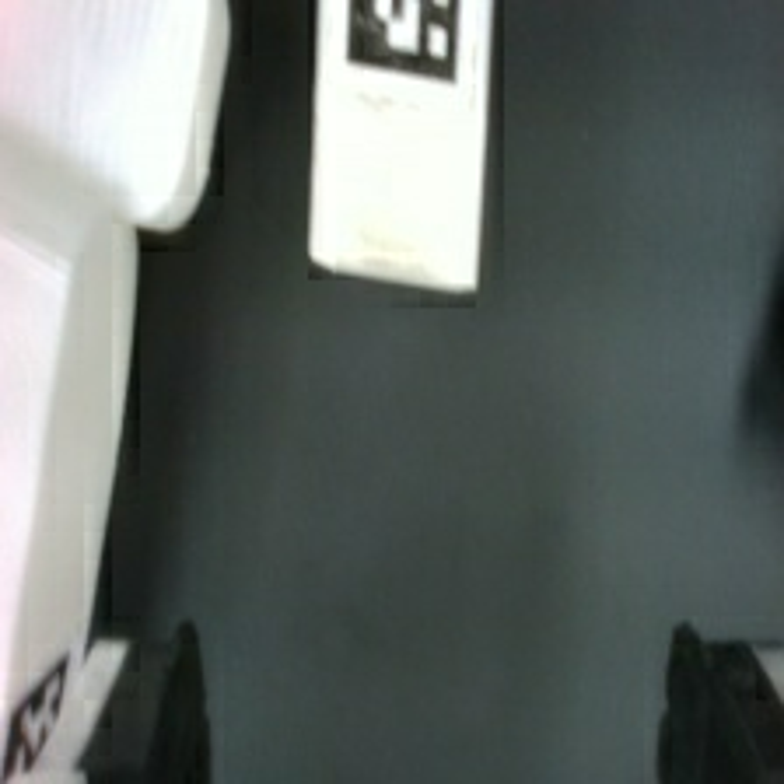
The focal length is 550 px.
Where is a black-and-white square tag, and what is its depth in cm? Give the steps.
Pixel: (404, 36)
Edges: (351, 40), (456, 40)
Apparent size = 456 - 351 = 105 px
True size ~ 1.9 cm
Distance from the camera = focal length * true size / apparent size = 550 * 1.9 / 105 = 10.0 cm
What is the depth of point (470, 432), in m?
0.131
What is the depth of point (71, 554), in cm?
11.8
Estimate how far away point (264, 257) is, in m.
0.129
